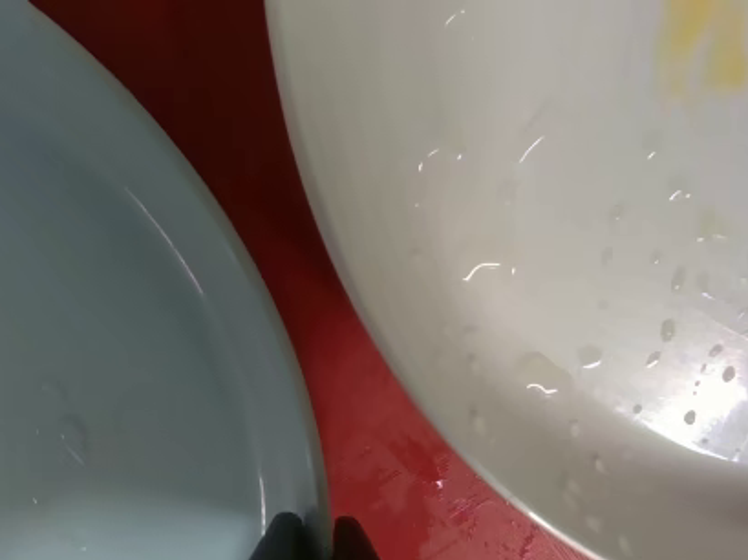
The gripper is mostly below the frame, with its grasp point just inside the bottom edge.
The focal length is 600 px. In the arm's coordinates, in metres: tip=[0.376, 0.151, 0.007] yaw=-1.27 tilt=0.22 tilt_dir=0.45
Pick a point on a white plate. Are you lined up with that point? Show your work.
White plate: pixel (602, 171)
Going straight down, the gripper lands at: (316, 510)
Error right in the picture ~ 0.042 m
Error up in the picture ~ 0.058 m
Picture right, in the arm's axes = (cos(yaw), sin(yaw)) = (cos(-1.27), sin(-1.27)) = (0.296, -0.955)
Picture up, in the arm's axes = (-sin(yaw), cos(yaw)) = (0.955, 0.296)
Move = error right * picture right + error up * picture up = 0.042 * (0.296, -0.955) + 0.058 * (0.955, 0.296) = (0.068, -0.023) m
Target = tip + move = (0.376, 0.151) + (0.068, -0.023) = (0.444, 0.128) m
Length of the move = sqrt(0.068**2 + (-0.023)**2) = 0.072 m
Lined up (within 0.02 m)? 0.072 >= 0.02, so no
